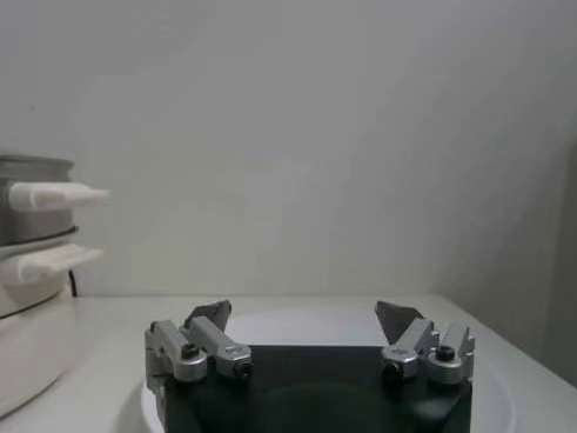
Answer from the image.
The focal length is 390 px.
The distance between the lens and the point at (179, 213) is 0.668 metres.
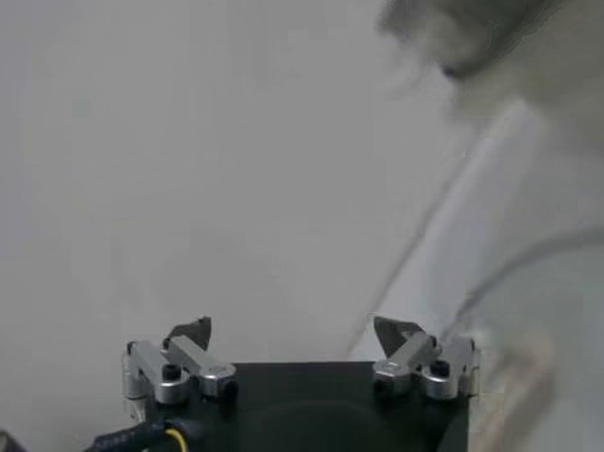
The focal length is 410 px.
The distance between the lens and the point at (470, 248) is 0.488 metres.
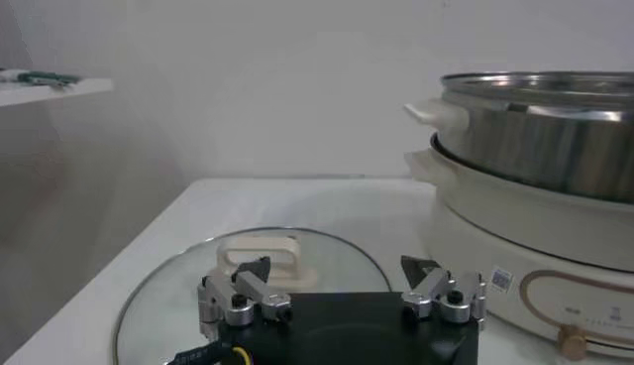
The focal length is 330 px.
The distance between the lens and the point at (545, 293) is 0.274 metres.
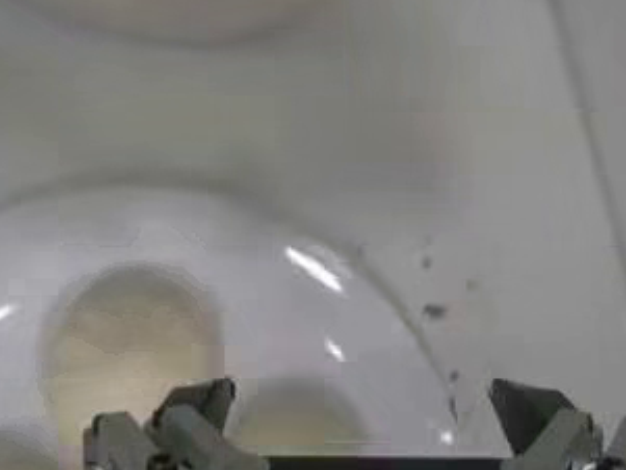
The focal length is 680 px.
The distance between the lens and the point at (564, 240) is 0.422 metres.
